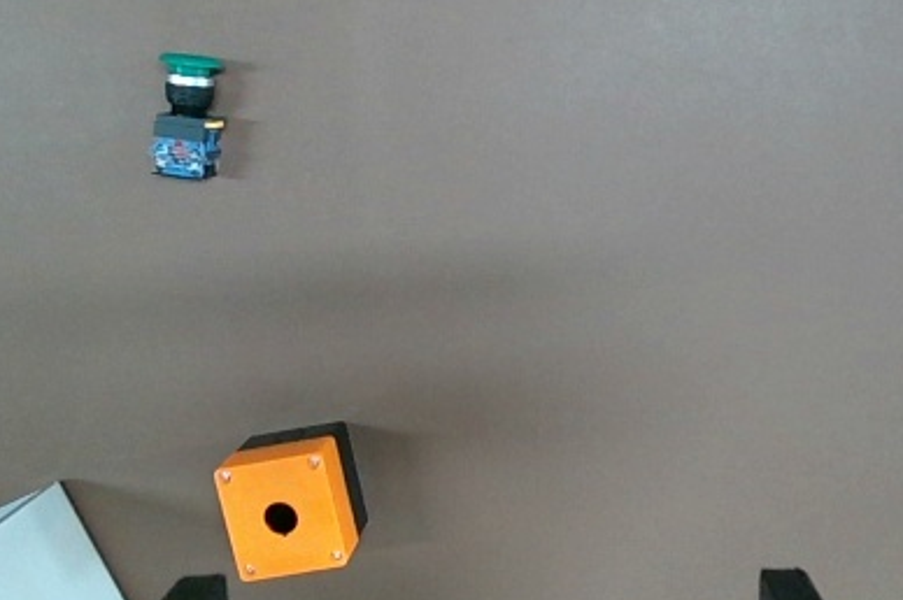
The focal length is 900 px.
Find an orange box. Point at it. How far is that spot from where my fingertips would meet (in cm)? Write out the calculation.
Where the fingertips would meet: pixel (495, 585), depth ≈ 16.4 cm
Orange box: pixel (287, 487), depth ≈ 57.0 cm
Ahead = object depth - fingertip depth = 57.0 - 16.4 = 40.6 cm
Right of the fingertips ≈ -15.9 cm
Down from the fingertips ≈ 8.6 cm
Total distance = √(ahead² + right² + down²) = √(40.6² + (-15.9)² + 8.6²) = 44.4 cm
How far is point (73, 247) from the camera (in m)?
0.612
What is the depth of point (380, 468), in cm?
63.3
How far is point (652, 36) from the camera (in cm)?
58.3
